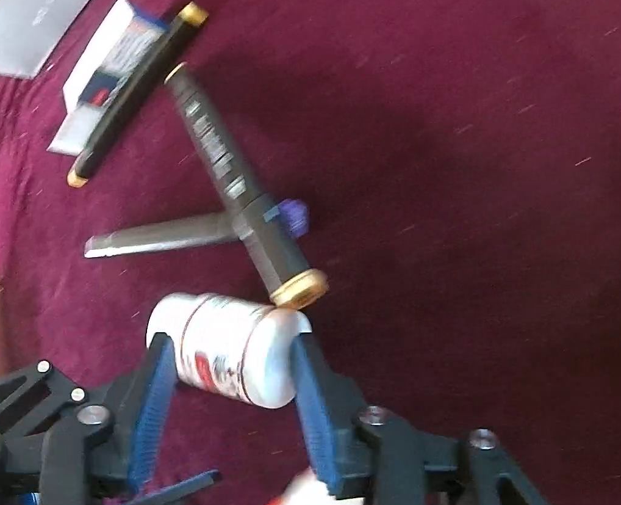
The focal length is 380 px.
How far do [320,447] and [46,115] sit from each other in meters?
0.410

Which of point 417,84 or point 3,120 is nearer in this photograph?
point 417,84

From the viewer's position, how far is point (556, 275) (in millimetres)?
106

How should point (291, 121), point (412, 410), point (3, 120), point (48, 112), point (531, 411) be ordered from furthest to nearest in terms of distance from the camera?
point (3, 120), point (48, 112), point (291, 121), point (412, 410), point (531, 411)

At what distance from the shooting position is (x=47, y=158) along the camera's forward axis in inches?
11.61

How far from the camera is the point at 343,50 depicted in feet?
0.492

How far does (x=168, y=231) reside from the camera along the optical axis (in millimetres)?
174

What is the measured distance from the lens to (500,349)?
0.115 metres

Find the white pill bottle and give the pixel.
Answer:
[236, 369]

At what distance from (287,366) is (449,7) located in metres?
0.153

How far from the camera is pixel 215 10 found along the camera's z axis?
0.628ft

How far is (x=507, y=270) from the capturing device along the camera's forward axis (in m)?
0.116

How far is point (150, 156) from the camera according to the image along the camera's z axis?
212mm

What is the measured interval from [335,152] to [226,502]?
18.2cm

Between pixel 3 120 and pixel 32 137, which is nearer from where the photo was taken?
pixel 32 137

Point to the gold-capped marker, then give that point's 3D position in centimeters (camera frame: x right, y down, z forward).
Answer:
(230, 167), at (-3.1, -3.3, 14.3)

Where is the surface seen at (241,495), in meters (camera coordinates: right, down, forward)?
(-0.030, 0.125, 0.162)

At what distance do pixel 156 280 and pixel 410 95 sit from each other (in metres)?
0.161

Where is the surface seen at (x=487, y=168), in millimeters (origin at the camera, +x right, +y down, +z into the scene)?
(64, -29, 121)

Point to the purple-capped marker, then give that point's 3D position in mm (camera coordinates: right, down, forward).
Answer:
[175,237], at (-64, -7, 171)
